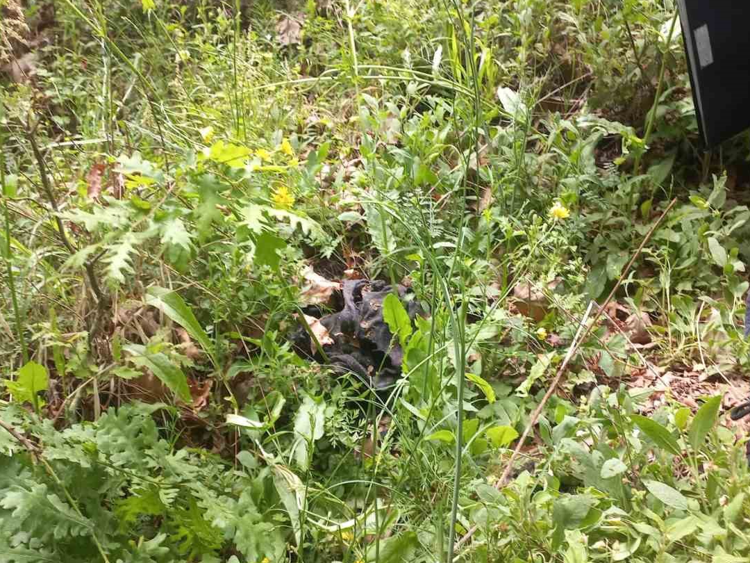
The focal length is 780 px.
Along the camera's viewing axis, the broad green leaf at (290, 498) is 39 in out.
